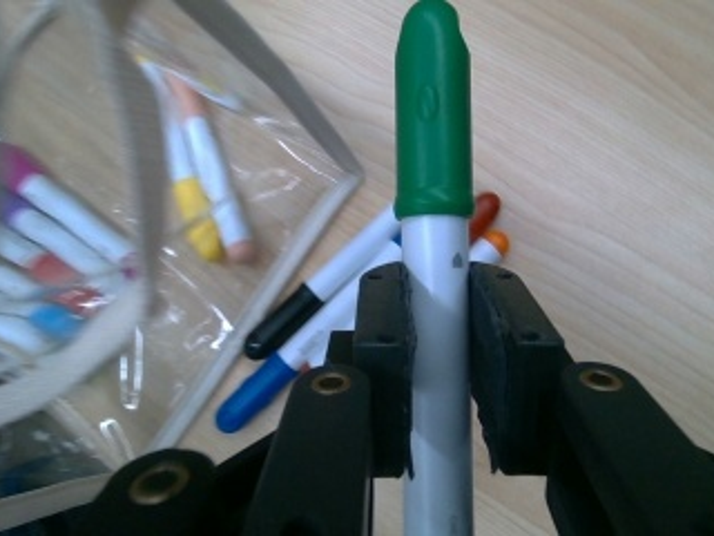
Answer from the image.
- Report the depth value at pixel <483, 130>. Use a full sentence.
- The estimated depth of pixel <483, 130> from the camera is 10.5 inches.
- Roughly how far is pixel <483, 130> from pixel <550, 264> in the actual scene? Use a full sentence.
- Pixel <483, 130> and pixel <550, 264> are 3.3 inches apart.
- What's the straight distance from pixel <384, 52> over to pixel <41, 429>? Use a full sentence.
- The distance from pixel <384, 52> to pixel <41, 429> is 11.2 inches.
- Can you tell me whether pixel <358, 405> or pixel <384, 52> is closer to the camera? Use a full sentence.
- Weighing pixel <358, 405> against pixel <384, 52> for camera distance, the nearer is pixel <358, 405>.
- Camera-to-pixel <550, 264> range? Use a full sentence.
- In camera coordinates, pixel <550, 264> has a depth of 9.6 inches.
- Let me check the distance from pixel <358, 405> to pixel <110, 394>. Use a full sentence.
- Pixel <110, 394> lies at a distance from pixel <358, 405> of about 9.7 inches.
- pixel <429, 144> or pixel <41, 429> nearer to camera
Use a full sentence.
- Depth-wise, of pixel <429, 144> and pixel <41, 429>, the nearer is pixel <429, 144>.
